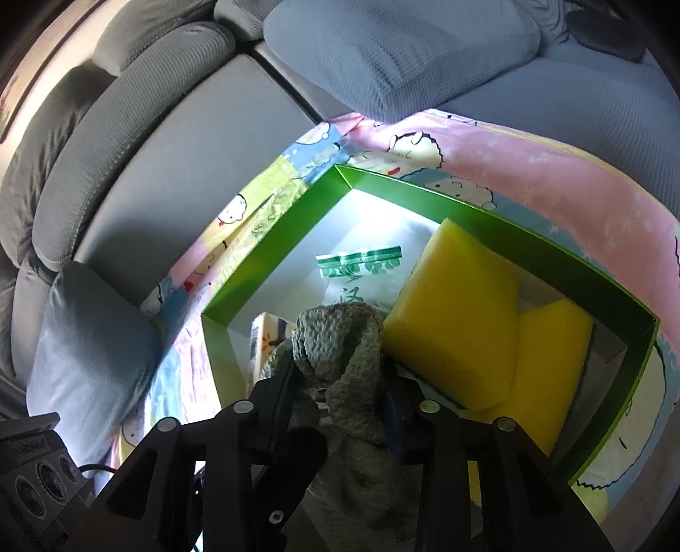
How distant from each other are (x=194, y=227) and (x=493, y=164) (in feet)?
1.844

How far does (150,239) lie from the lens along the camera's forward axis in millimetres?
479

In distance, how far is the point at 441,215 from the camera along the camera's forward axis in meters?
0.159

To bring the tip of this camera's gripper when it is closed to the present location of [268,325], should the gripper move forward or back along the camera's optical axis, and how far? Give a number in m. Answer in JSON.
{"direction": "forward", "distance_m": 0.072}

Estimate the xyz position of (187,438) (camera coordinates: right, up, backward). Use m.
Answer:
(-0.047, -0.046, -0.063)

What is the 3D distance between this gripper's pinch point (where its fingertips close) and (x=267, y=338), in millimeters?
86

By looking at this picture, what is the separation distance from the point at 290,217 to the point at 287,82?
17.35 inches

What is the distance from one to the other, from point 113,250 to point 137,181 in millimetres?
176

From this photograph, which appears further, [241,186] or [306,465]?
[241,186]

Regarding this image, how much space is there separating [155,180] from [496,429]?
64.4cm

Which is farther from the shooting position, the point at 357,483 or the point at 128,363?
the point at 128,363

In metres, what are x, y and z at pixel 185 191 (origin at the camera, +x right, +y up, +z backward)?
(-0.329, 0.214, -0.465)

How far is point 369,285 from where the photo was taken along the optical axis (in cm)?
17.2

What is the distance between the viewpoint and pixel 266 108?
0.443 meters

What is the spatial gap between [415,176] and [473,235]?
0.165m

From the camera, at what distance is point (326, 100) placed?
461 millimetres

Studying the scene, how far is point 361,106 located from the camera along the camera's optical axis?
14.03 inches

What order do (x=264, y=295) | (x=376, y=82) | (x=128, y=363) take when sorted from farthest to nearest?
(x=128, y=363)
(x=376, y=82)
(x=264, y=295)

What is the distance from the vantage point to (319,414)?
0.099 m

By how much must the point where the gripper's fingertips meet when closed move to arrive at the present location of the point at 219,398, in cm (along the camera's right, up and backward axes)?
(-8.5, -3.9, -3.1)

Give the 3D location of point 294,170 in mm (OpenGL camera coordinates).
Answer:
(-88, 240, -481)

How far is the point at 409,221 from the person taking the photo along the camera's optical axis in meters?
0.208

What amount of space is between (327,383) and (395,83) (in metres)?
0.414

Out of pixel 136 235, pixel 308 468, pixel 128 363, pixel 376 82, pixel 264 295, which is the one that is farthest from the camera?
pixel 136 235

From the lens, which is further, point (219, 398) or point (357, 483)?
point (219, 398)

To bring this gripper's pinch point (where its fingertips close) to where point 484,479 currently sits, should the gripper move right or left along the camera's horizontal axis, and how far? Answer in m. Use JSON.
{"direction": "right", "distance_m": 0.044}

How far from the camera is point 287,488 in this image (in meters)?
0.071
